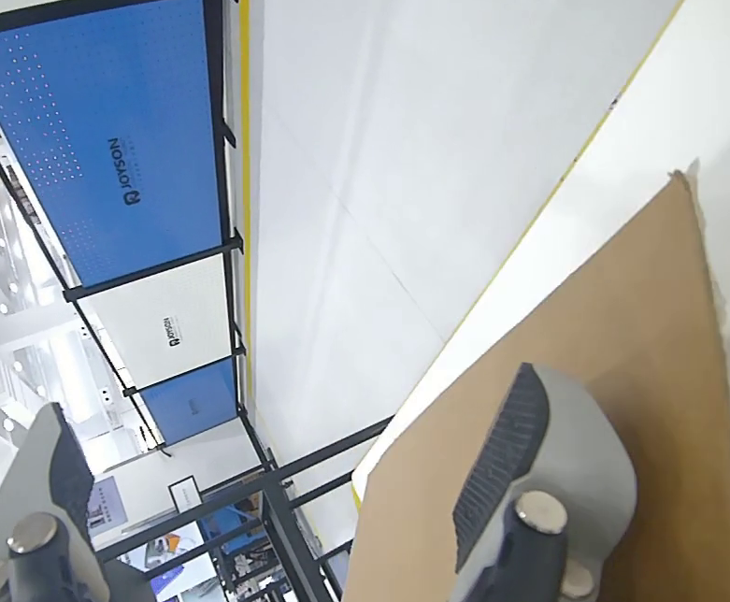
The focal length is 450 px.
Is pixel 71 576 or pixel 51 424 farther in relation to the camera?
pixel 51 424

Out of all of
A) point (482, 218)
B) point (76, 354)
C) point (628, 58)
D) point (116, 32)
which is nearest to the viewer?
point (628, 58)

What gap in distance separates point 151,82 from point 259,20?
0.565 metres

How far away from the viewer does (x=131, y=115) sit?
1.961m

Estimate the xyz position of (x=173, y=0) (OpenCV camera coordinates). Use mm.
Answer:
(-755, -1175, 1775)

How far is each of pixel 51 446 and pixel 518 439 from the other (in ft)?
0.317

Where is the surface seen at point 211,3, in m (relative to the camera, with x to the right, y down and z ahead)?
(-0.625, -1.194, 1.853)

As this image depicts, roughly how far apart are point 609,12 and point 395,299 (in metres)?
0.980

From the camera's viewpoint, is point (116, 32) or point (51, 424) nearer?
point (51, 424)

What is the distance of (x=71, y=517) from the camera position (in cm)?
7.8

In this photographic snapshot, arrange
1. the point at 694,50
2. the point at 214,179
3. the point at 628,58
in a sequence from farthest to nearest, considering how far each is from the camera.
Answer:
1. the point at 214,179
2. the point at 628,58
3. the point at 694,50

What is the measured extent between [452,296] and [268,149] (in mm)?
1181

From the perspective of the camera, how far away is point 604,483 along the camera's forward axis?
78 mm

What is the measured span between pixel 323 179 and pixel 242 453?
3295 mm

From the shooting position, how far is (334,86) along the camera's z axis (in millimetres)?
1501

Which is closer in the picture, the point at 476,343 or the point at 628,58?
the point at 476,343

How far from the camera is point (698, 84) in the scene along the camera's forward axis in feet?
0.546

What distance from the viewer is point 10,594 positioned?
0.062 m

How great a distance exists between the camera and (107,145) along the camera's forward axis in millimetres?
1991

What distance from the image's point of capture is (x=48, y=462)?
0.082m

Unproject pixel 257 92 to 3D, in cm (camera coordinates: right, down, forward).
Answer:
(-47.0, -87.1, 197.2)

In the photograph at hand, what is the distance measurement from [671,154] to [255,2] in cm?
195.1

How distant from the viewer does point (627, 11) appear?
0.777m
